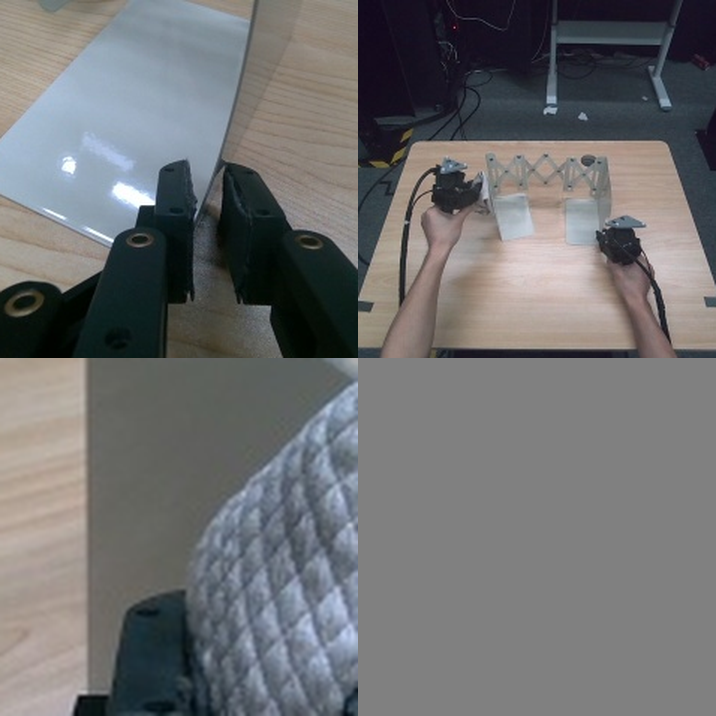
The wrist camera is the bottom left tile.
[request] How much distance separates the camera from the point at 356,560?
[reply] 0.081 metres or so.
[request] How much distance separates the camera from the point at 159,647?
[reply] 0.089 metres or so.
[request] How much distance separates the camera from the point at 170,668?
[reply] 0.085 metres or so.
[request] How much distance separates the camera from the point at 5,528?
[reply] 0.296 metres or so.
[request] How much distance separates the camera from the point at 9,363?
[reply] 0.364 metres or so.
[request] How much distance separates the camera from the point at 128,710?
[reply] 0.076 metres or so.
